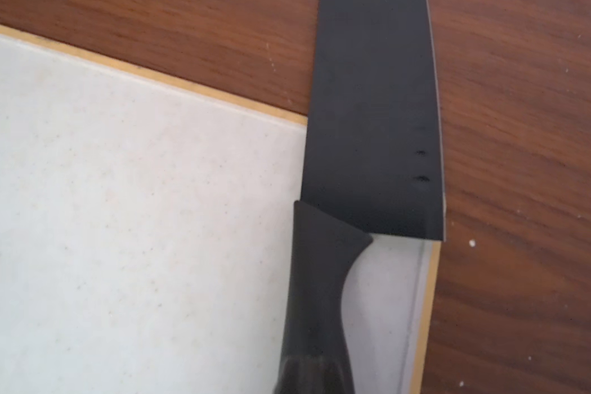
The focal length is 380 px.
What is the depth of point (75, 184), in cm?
17.8
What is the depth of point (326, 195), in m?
0.182
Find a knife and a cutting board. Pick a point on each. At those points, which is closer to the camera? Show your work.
Knife: pixel (372, 153), depth ≈ 19.0 cm
Cutting board: pixel (12, 317), depth ≈ 15.8 cm
Compare the depths: 15.8 < 19.0
Closer to the camera: cutting board
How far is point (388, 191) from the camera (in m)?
0.185
